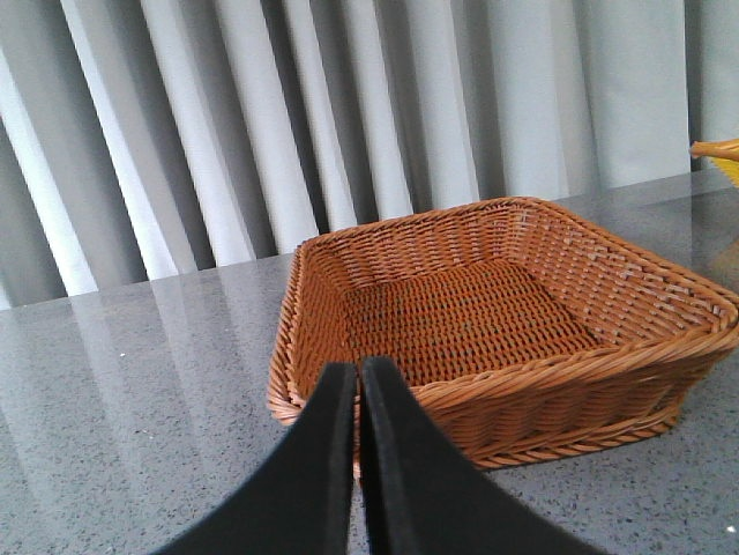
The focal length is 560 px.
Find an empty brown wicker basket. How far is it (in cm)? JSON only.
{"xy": [647, 346], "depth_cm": 25.9}
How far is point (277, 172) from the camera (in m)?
0.754
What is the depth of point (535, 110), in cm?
75.6
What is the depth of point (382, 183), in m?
0.770
